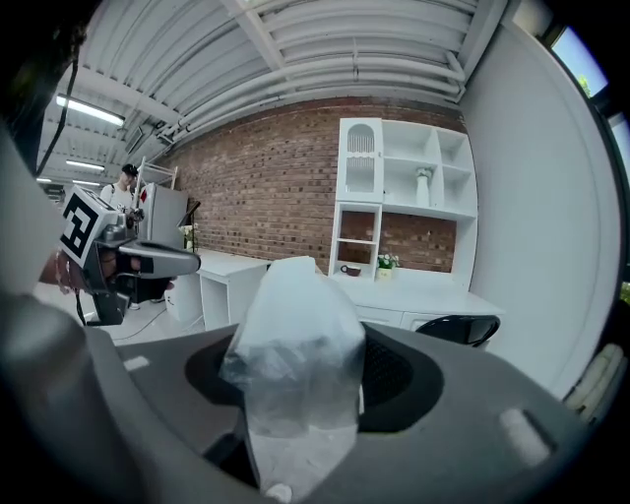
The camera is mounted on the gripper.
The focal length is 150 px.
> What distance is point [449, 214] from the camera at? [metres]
0.771 m
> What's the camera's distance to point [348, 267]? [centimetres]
97.7 cm
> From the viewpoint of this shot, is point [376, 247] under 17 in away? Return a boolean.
false
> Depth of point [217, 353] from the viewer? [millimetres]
64 mm
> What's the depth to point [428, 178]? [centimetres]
83.4 cm
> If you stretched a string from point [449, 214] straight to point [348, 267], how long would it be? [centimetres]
78.0 cm
